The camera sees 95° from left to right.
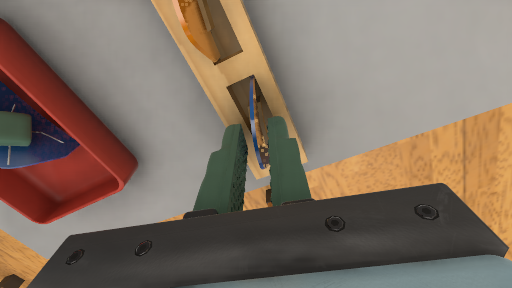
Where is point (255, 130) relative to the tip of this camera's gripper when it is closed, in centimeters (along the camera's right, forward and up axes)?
(-0.1, -2.4, 0.1)

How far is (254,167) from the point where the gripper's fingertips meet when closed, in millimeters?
35

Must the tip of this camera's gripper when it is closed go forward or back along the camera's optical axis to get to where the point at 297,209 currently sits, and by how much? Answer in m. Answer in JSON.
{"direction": "back", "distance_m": 0.089}

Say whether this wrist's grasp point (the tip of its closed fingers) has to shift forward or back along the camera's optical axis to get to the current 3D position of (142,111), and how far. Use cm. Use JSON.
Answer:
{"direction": "forward", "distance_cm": 2.2}

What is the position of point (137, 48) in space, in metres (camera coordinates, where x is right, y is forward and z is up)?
(-0.076, 0.152, 0.061)

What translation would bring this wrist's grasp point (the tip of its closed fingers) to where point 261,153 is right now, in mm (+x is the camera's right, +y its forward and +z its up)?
(2, -9, -12)

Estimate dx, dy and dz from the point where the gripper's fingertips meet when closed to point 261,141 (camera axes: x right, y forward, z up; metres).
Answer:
(0.003, 0.003, -0.005)

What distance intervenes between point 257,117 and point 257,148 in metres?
0.031

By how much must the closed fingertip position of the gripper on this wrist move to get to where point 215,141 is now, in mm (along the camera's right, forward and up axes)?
(-33, 35, -5)

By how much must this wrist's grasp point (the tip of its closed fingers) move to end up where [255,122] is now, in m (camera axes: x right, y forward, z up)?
(-0.001, -0.018, 0.006)

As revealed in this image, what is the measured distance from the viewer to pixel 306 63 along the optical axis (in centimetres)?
15.5

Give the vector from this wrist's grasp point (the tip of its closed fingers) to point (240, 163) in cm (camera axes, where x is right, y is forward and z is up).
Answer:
(-0.9, -2.7, -1.7)

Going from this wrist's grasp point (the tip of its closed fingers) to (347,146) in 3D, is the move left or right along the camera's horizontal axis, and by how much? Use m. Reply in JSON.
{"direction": "right", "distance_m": 0.072}

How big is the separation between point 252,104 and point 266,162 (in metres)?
0.045

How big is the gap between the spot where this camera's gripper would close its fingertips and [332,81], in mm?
63

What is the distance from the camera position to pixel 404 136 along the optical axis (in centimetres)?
18.3

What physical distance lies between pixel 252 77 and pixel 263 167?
0.181 ft

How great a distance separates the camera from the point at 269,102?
15.1cm

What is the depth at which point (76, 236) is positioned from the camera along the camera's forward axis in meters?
0.073

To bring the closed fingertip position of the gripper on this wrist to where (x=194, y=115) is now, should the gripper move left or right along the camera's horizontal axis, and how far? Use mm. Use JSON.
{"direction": "left", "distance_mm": 47}
